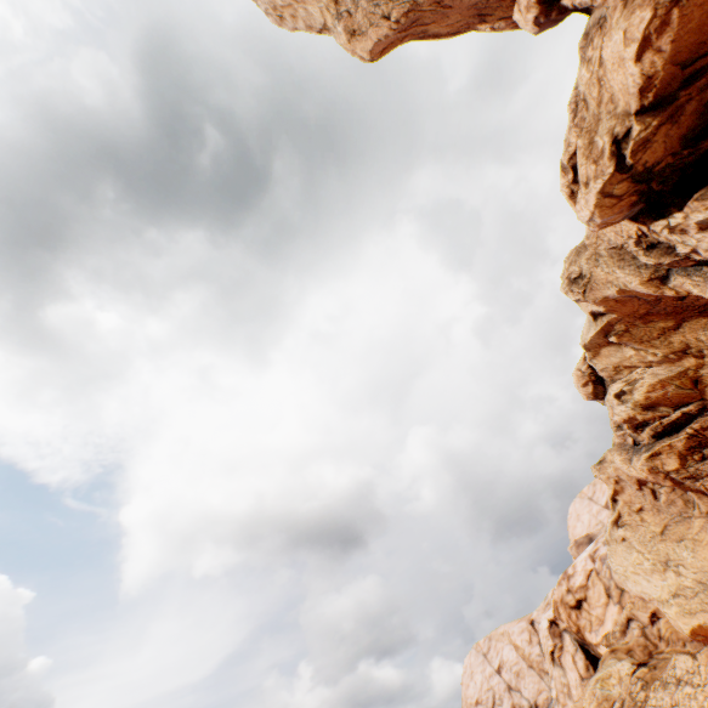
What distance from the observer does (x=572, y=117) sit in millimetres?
15972

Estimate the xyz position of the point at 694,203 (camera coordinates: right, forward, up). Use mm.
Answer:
(10557, 11800, 4647)

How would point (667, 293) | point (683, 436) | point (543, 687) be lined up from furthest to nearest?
point (543, 687) > point (683, 436) > point (667, 293)

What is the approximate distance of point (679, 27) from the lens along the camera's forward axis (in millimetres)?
9109

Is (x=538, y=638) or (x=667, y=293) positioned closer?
(x=667, y=293)

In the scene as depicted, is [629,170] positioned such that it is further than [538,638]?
No

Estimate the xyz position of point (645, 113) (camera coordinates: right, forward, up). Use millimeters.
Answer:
(8290, 10884, 6801)

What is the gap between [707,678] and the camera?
28.7 meters

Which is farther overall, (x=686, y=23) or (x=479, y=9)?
(x=479, y=9)

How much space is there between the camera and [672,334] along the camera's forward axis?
22.1 meters

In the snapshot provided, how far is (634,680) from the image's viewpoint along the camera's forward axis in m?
33.7

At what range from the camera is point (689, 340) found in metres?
21.6

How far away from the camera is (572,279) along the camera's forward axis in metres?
22.6

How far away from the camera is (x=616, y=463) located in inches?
1289

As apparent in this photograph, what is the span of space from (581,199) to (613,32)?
16.0 ft

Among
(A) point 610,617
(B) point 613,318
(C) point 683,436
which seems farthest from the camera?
(A) point 610,617

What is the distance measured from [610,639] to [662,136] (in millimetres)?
53229

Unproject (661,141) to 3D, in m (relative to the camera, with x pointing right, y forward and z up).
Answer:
(9.00, 11.19, 6.19)

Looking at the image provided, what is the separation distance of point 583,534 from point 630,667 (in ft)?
145

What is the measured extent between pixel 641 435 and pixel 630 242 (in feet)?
61.0

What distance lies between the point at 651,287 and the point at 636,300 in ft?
10.5

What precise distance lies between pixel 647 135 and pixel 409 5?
10.1m

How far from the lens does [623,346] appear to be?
25414 millimetres
